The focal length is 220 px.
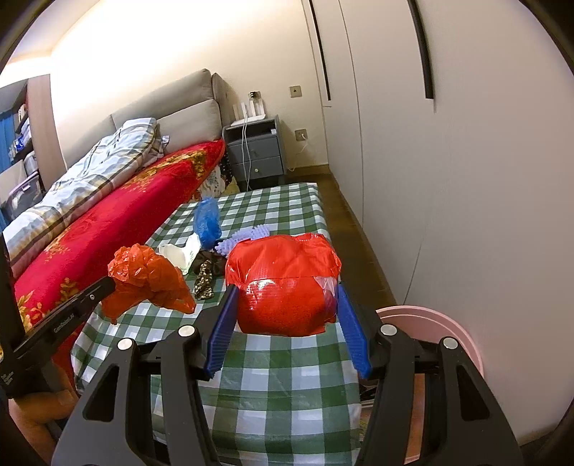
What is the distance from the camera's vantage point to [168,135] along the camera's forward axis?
117.5 centimetres

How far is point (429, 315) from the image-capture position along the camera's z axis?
28.2 centimetres

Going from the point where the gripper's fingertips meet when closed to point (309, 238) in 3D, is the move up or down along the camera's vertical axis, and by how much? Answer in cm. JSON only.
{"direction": "up", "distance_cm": 3.5}

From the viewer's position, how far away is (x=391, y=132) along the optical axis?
17.28 inches

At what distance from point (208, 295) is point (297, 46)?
1.667 m

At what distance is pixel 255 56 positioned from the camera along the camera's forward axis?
1.176m

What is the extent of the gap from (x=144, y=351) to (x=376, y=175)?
0.687 m

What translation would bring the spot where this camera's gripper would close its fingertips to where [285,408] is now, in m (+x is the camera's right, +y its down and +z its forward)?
(-0.003, 0.151, 0.055)

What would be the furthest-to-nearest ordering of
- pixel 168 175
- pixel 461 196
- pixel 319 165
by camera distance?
pixel 319 165
pixel 168 175
pixel 461 196

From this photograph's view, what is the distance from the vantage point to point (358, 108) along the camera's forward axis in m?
0.633

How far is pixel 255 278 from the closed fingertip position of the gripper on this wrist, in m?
0.027

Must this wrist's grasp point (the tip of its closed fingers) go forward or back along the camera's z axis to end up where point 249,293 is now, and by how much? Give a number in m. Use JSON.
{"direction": "back", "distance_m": 0.019}

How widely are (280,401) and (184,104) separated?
1562 mm

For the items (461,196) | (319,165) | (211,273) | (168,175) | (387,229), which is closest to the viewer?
(461,196)

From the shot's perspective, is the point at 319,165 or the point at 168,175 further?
the point at 319,165

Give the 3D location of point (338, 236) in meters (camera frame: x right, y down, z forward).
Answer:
(0.235, 0.002, 0.987)

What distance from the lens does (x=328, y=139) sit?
54.06 inches

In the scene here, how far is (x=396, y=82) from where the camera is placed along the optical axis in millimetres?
333

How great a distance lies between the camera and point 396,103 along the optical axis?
1.207 feet

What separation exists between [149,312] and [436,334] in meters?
0.501

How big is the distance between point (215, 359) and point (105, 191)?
99.3 centimetres

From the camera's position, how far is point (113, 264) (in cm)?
18.8

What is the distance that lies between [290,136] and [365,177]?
38.80 inches

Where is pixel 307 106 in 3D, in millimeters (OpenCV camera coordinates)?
(148, -940, 1395)

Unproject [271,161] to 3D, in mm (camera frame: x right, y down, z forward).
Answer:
(-92, -454, 1284)

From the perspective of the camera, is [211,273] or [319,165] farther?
[319,165]
